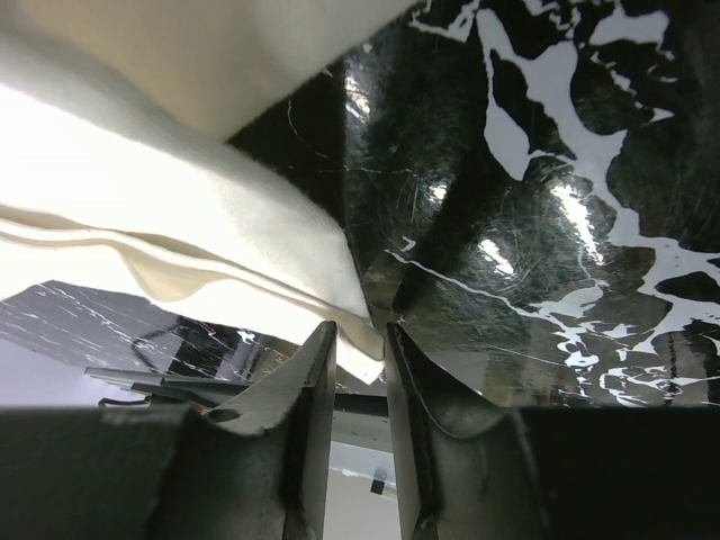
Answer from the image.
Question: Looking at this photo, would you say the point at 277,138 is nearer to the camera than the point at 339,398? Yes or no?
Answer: Yes

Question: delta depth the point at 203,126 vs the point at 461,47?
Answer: 2.4 cm

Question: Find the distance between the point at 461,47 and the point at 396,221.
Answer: 4.5 cm

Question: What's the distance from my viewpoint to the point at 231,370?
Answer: 32.9 cm

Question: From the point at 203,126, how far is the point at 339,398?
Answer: 26.6 cm

